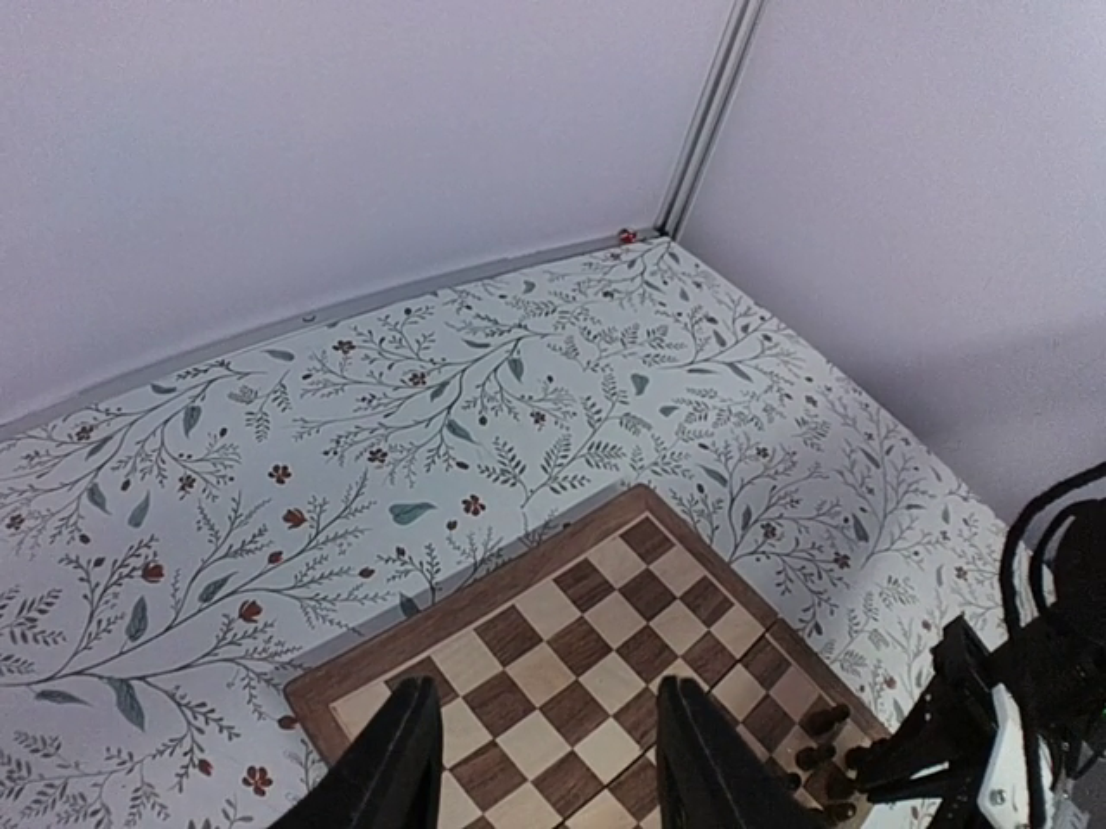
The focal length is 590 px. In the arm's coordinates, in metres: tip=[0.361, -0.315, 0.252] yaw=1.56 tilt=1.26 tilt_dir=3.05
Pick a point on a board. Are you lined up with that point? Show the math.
Board: pixel (571, 648)
Where the gripper would land if it went straight down: (439, 823)
Offset right in the picture ≈ 0.067 m
Offset up in the picture ≈ 0.106 m
Picture right, in the arm's axes = (cos(yaw), sin(yaw)) = (cos(1.56), sin(1.56)) = (0.011, 1.000)
Picture up, in the arm's axes = (-sin(yaw), cos(yaw)) = (-1.000, 0.011)
Move = offset right * picture right + offset up * picture up = 0.067 * (0.011, 1.000) + 0.106 * (-1.000, 0.011) = (-0.105, 0.068) m
Target = tip + move = (0.361, -0.315) + (-0.105, 0.068) = (0.256, -0.247) m
Length of the move = sqrt((-0.105)^2 + 0.068^2) = 0.125 m
Lined up (within 0.02 m)? 0.125 >= 0.02, so no
